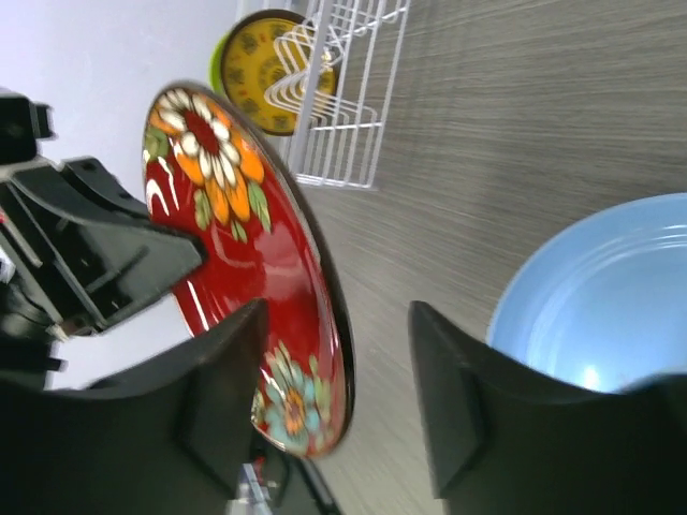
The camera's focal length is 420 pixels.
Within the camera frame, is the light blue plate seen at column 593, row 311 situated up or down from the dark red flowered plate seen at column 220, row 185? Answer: down
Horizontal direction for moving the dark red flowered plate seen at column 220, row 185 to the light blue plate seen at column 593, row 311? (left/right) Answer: right
